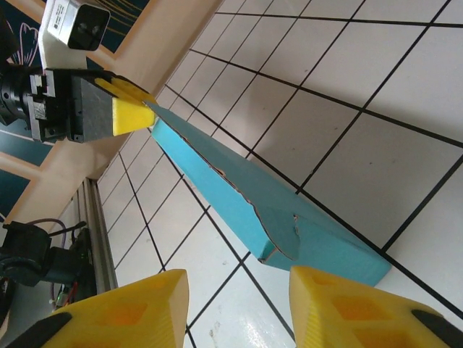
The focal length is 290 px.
Is the paper box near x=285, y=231 rightward of where the gripper currently is?

Yes.

From the tips of the fingers, how far forward along the approach axis is the paper box?

Approximately 4.2cm.

